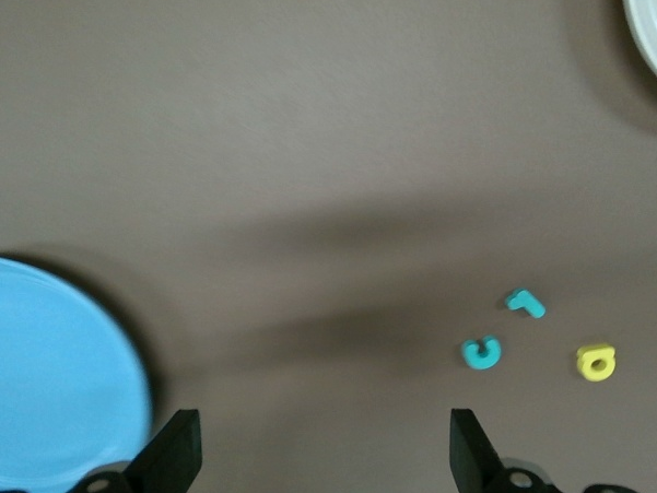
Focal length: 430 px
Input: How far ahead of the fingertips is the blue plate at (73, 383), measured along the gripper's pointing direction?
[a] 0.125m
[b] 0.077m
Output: a
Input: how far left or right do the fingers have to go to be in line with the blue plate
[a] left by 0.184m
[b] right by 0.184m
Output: a
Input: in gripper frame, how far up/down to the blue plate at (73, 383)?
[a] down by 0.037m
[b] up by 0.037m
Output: a
